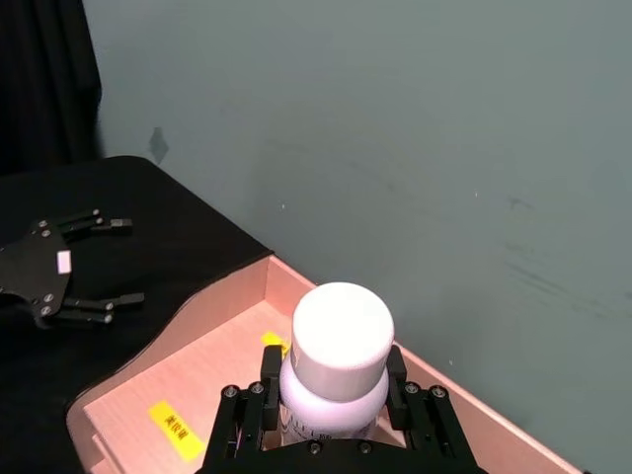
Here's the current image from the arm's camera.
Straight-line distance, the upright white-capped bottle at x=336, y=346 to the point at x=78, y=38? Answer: 90.3 cm
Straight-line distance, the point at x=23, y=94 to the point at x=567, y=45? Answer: 92.1 cm
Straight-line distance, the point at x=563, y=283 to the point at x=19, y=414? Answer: 48.8 cm
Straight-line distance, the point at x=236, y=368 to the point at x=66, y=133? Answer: 77.6 cm
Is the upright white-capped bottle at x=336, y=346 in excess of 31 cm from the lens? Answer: No
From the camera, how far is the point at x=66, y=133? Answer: 83.4 cm
